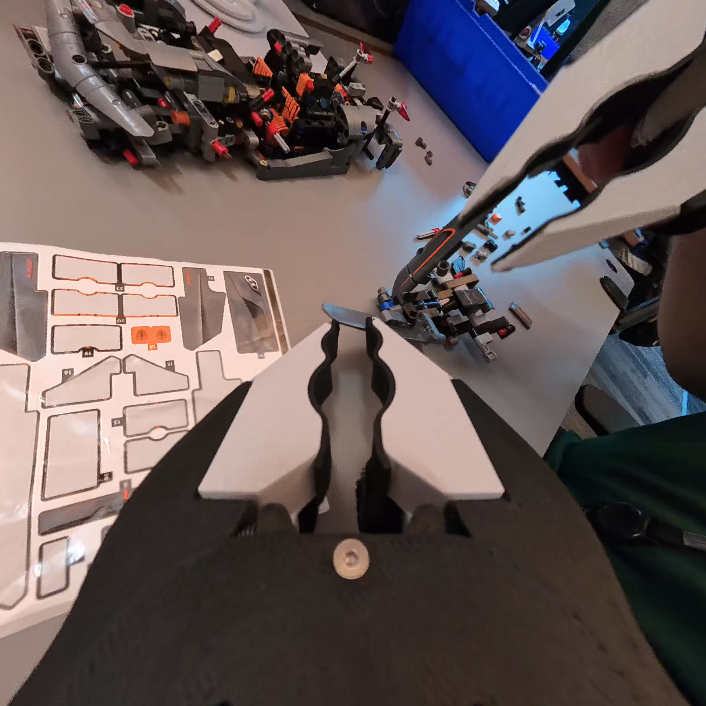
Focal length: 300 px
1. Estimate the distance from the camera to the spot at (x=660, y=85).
114 millimeters
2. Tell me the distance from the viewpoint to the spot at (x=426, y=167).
389 millimeters
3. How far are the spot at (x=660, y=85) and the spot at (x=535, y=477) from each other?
159 millimeters
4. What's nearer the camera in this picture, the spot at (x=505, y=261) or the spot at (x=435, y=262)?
The spot at (x=505, y=261)
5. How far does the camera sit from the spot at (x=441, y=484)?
64 millimeters
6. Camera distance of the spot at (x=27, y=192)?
147 millimeters
